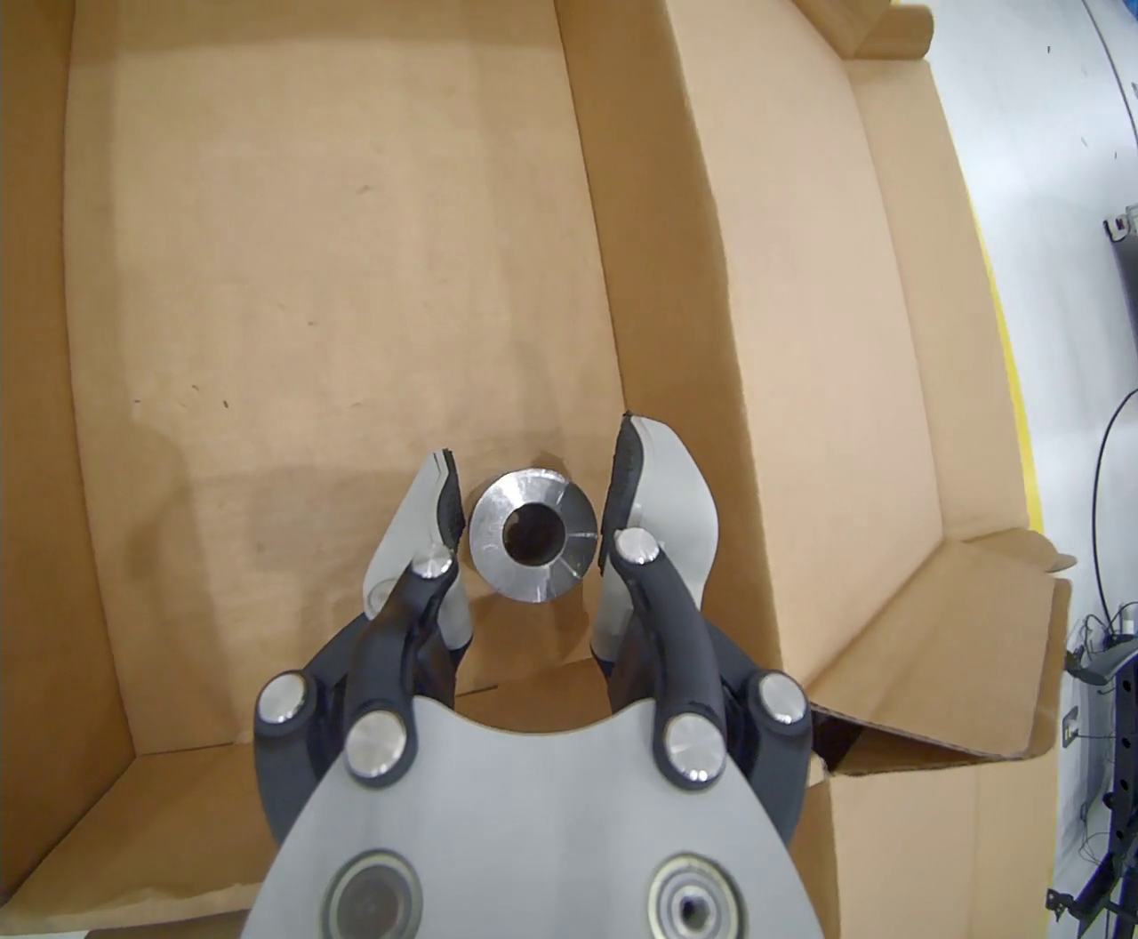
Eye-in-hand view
What's the actual width across the shiny metal bushing in cm? Roughly is fine. Leave out the unit.
=> 4
Tell me how far into the scene the shiny metal bushing sits, measured from the camera. (Unit: cm) Roughly is fine. Leave out the unit.
=> 12
